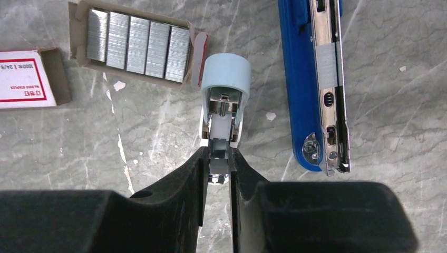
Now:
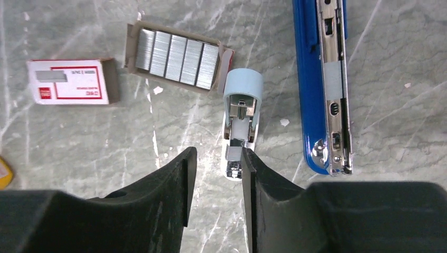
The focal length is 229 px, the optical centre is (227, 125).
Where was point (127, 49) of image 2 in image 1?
[73, 35]
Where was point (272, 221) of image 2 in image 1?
on the gripper
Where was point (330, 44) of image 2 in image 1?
[322, 23]
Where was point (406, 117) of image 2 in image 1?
[401, 103]
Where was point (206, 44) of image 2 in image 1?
[174, 27]
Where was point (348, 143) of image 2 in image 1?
[344, 137]
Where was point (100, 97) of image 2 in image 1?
[44, 97]
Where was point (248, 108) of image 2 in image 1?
[231, 103]
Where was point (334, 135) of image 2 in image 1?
[329, 129]
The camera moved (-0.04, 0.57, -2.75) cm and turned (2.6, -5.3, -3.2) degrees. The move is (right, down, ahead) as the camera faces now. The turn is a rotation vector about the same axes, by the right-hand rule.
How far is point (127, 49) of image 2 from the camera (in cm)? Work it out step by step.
Match in image 1: (73, 35)
Lens distortion: small
With the camera's turn undone = (73, 35) rotated by (-2.6, 5.3, 3.2) degrees = (109, 44)
Parallax in x = 109 - 127 = -18 px
Pixels from centre = 109 - 227 = -118 px
Depth = (focal length * move right - pixels from centre * move ahead) / parallax = (229 * (-0.04) - (-118) * (-2.75)) / (-18) = (-9.16 - 324.5) / (-18) = -333.66 / (-18) = 18.5 cm
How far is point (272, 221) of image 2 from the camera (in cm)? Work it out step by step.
Match in image 1: it moves with the camera, so can't triangulate
Estimated depth ~ 5.9 cm
